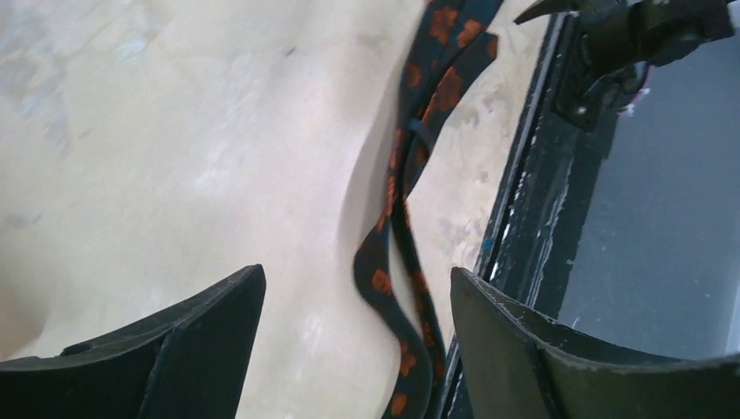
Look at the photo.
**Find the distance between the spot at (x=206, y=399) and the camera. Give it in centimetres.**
9.6 centimetres

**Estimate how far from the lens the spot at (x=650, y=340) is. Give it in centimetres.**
52.1 centimetres

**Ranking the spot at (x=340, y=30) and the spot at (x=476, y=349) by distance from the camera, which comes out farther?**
the spot at (x=340, y=30)

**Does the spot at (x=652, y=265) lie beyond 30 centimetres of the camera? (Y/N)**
Y

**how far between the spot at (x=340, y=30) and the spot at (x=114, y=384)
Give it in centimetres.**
33.5 centimetres

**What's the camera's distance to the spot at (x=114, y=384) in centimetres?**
6.2 centimetres

